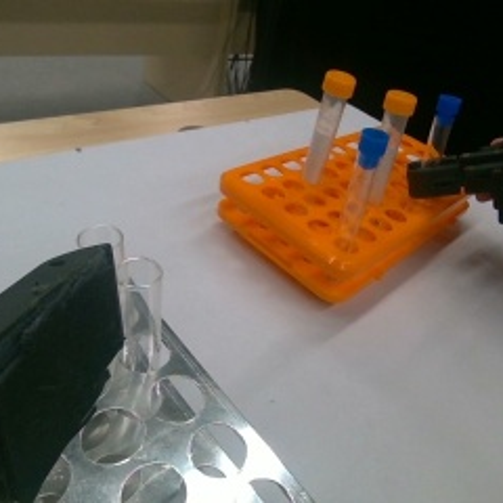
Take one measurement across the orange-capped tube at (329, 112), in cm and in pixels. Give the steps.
Actual span ≈ 8.3 cm
Edge pixels: (306, 181), (343, 72)
Span in the image = √((343 - 306)² + (181 - 72)²) = 115 px
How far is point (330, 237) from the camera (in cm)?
30.0
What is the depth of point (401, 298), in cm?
34.7
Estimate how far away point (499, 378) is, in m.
0.31
